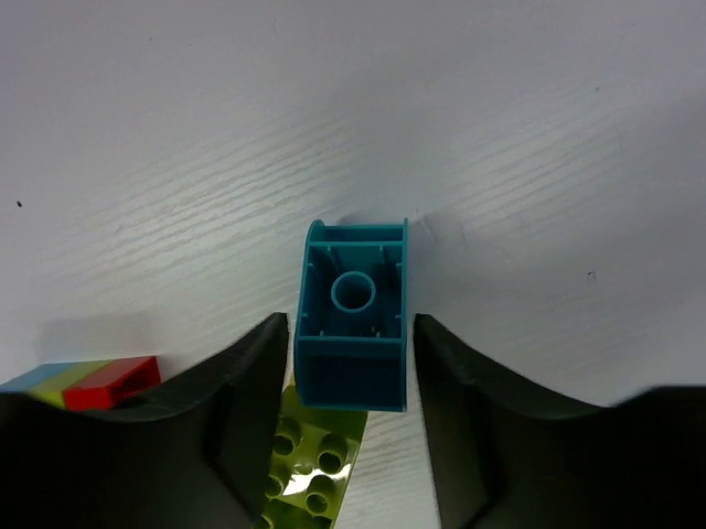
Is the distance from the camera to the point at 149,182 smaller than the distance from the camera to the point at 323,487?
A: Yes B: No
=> B
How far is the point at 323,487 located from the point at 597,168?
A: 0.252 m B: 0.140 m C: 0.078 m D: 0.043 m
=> B
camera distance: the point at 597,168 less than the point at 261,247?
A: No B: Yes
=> B
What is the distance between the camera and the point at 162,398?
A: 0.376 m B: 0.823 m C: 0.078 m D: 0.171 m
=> C
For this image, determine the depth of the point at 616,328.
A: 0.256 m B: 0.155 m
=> B
